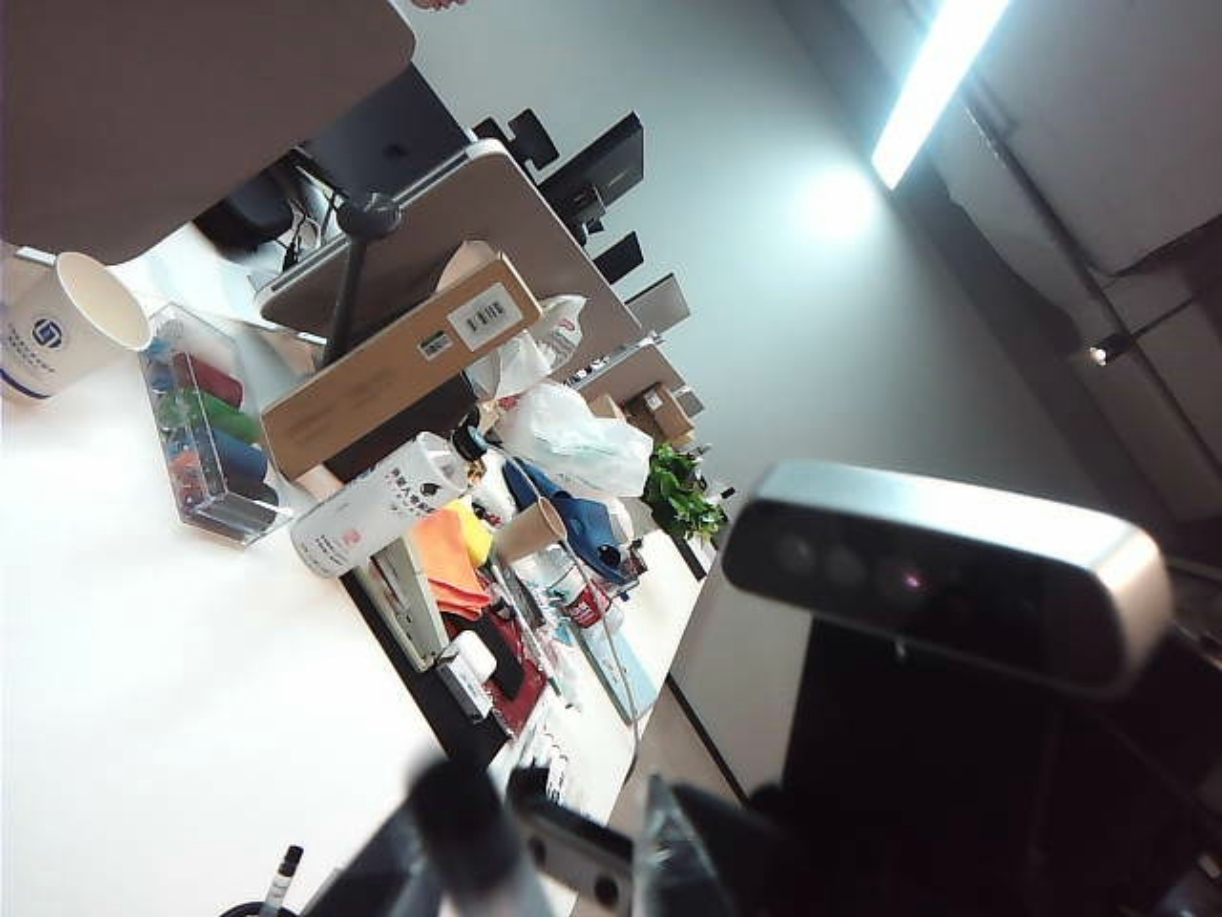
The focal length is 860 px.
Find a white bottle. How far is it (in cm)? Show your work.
Pixel: (417, 478)
Edges: (302, 559), (478, 438)
Span in the image = sqrt((478 - 302)^2 + (559 - 438)^2) = 214 px
True span: about 19.3 cm
Distance from the camera = focal length * true span / span in the image = 860 * 19.3 / 214 = 77.6 cm
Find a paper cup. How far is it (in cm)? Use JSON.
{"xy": [79, 319], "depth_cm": 54.0}
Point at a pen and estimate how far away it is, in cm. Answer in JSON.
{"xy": [281, 879], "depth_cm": 39.0}
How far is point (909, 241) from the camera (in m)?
4.541
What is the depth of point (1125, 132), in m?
3.135
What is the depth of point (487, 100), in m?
4.587
